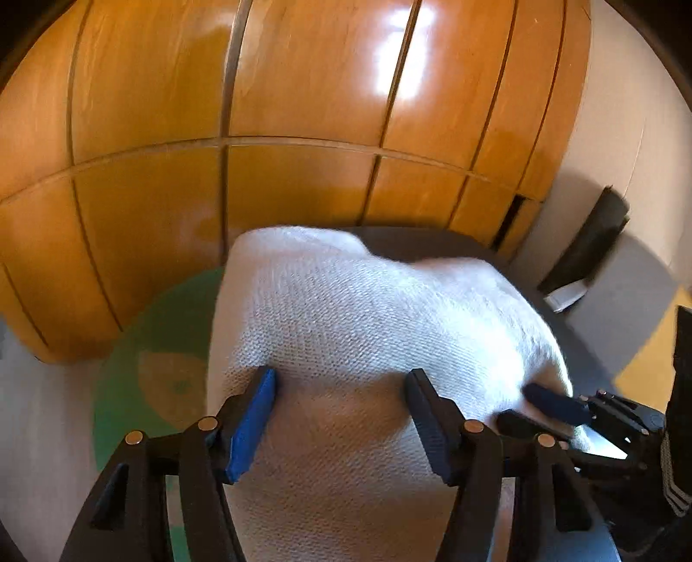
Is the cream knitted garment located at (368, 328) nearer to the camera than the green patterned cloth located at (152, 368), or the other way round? The cream knitted garment
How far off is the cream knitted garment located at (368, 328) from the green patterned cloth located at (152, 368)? 335 mm
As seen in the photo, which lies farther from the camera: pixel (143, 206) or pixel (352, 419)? Pixel (143, 206)
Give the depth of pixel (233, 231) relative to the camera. 604 mm
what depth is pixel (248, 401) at 87 mm
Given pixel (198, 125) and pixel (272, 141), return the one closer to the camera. Pixel (198, 125)
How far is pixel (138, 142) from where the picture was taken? 361 mm
